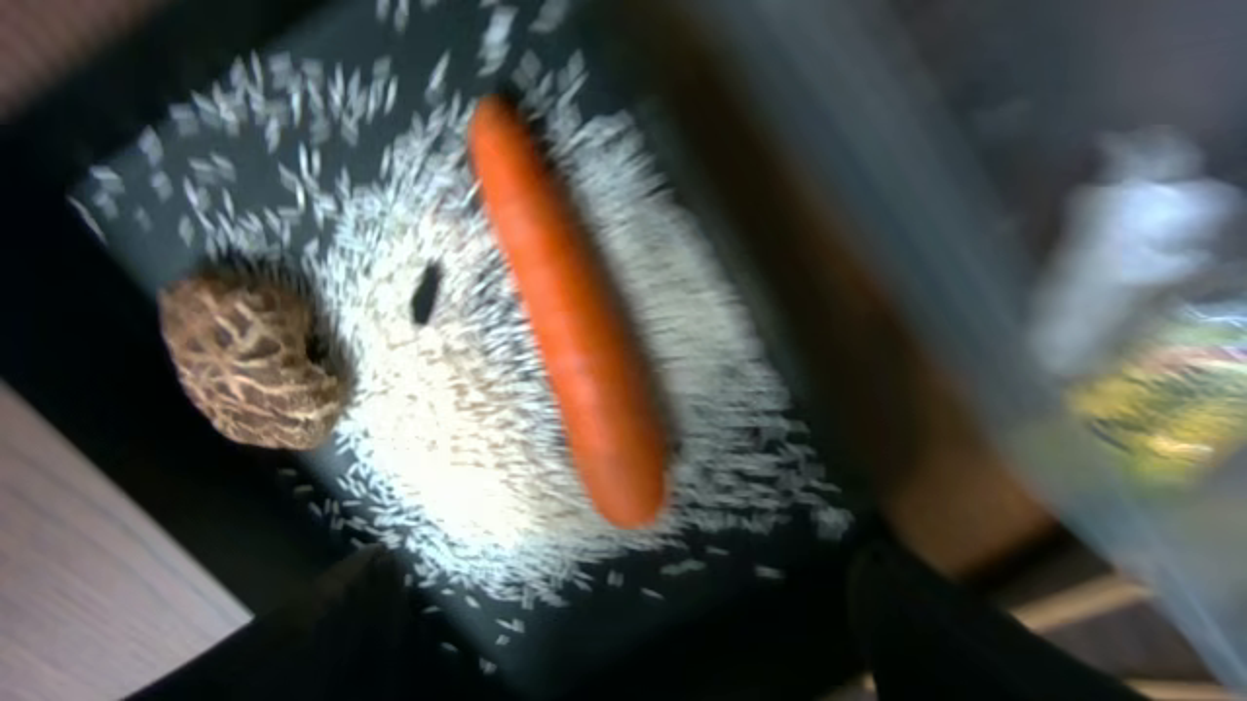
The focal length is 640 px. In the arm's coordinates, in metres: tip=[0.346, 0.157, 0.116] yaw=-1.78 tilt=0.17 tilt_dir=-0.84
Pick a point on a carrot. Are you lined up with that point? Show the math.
Carrot: at (587, 343)
Going straight down, the gripper lands at: (591, 350)
Gap right in the picture ≈ -0.001 m
Gap up in the picture ≈ 0.002 m
Picture right, in the arm's axes = (cos(yaw), sin(yaw)) = (cos(-1.78), sin(-1.78)) = (-0.208, -0.978)
Picture up, in the arm's axes = (-sin(yaw), cos(yaw)) = (0.978, -0.208)
Move = gap right × picture right + gap up × picture up = -0.001 × (-0.208, -0.978) + 0.002 × (0.978, -0.208) = (0.002, 0.001) m
Goal = tip + move = (0.346, 0.157) + (0.002, 0.001) = (0.348, 0.158) m
Distance to move = √(0.002² + 0.001²) = 0.002 m
Lined up (within 0.02 m)? 0.002 < 0.02, so yes
